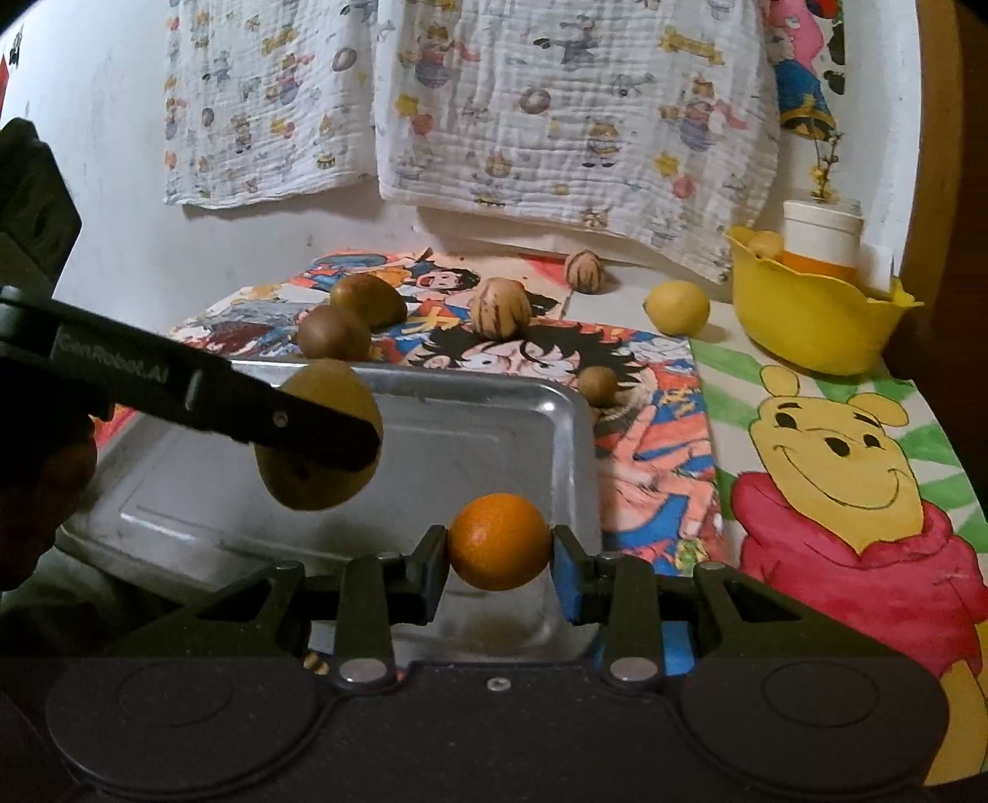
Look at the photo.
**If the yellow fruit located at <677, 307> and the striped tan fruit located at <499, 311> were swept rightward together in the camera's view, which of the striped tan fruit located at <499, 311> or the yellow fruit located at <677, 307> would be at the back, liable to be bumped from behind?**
the striped tan fruit

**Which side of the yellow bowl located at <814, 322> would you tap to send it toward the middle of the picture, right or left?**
right

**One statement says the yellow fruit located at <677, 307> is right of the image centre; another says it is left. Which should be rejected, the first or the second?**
the second

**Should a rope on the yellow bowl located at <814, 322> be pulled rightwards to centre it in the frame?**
no

